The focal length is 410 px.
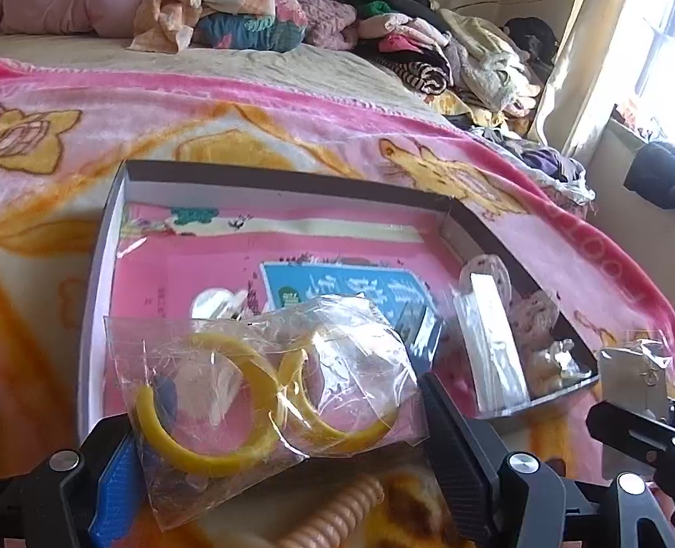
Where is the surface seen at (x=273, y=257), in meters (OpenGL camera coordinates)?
(-0.043, 0.011, -0.274)

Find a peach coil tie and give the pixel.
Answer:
(313, 541)

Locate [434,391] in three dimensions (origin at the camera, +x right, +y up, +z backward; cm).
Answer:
(2.7, -3.2, -10.7)

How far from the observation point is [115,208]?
0.226 m

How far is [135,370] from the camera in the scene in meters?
0.085

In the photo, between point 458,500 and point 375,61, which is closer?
point 458,500

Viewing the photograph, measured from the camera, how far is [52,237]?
22.0 cm

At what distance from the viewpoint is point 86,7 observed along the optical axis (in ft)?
2.534

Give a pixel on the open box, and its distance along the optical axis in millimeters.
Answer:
(101, 282), 176 millimeters

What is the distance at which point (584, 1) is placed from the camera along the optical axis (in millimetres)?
1291

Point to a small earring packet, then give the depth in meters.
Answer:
(630, 375), 0.152 meters

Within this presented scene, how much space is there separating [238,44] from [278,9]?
15.6cm

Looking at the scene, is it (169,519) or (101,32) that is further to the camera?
(101,32)

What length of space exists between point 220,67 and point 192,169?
612 millimetres

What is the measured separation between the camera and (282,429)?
88 mm

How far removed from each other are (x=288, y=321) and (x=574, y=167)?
1.682 metres

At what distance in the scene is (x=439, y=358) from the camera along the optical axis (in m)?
0.240

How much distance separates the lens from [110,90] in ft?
1.367

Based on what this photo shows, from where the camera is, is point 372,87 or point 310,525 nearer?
point 310,525

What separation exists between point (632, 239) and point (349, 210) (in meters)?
1.612
